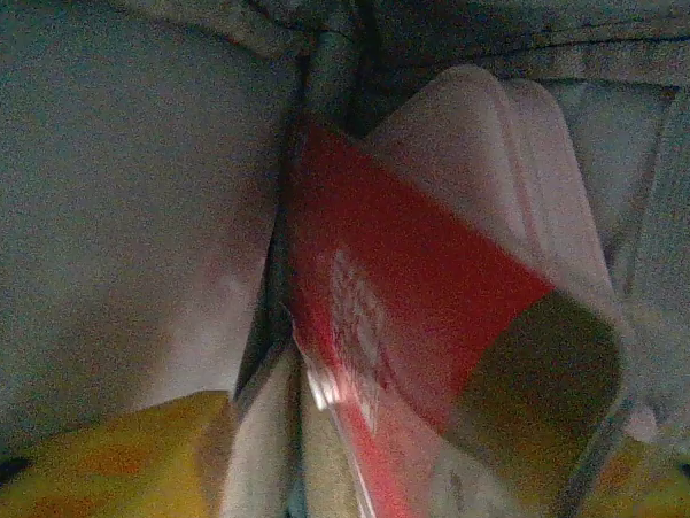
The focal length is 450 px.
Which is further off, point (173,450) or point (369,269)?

point (369,269)

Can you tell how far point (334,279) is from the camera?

roughly 10.6 cm

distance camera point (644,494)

roughly 5.9 cm

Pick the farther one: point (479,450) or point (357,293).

point (357,293)

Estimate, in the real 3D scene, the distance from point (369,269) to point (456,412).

roughly 3.3 cm

